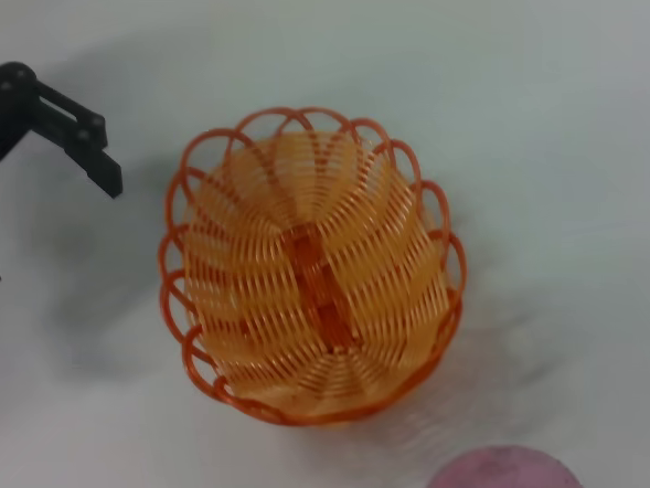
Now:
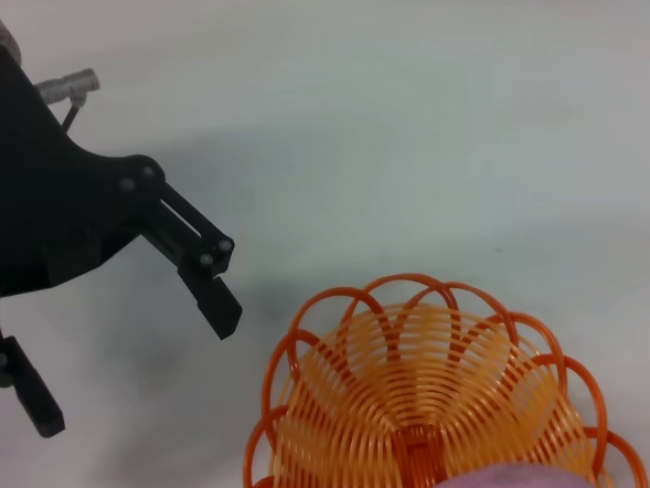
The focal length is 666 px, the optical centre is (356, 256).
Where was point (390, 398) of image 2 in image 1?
[275, 210]
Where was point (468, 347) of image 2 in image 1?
[329, 158]
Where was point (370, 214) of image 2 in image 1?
[246, 84]
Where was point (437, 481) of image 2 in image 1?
[319, 262]
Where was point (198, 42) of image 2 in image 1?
out of view
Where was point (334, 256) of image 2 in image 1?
[221, 123]
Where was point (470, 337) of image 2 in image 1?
[328, 150]
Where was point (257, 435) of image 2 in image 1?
[166, 243]
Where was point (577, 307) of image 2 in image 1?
[421, 118]
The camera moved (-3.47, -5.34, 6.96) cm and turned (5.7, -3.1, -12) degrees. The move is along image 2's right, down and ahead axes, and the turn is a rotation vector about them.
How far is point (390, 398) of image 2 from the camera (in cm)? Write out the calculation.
In image 1: (275, 210)
Lens distortion: small
Without the rotation = (275, 210) rotated by (-5.7, 3.1, 12) degrees = (316, 264)
Shift in y = 264 - 398 = -134 px
Pixels from centre = 264 - 256 = 8 px
Depth = (focal length * move down - pixels from centre * move ahead) / shift = (666 * (-5.34) - 8 * 6.96) / (-134) = (-3556.44 - 55.68) / (-134) = -3612.12 / (-134) = 27.0 cm
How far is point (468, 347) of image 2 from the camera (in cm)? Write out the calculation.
In image 1: (329, 158)
Lens distortion: small
Without the rotation = (329, 158) rotated by (-5.7, 3.1, 12) degrees = (379, 225)
Shift in y = 225 - 347 = -122 px
Pixels from centre = 225 - 256 = -31 px
Depth = (focal length * move down - pixels from centre * move ahead) / shift = (666 * (-5.34) - (-31) * 6.96) / (-122) = (-3556.44 - (-215.76)) / (-122) = -3340.68 / (-122) = 27.4 cm
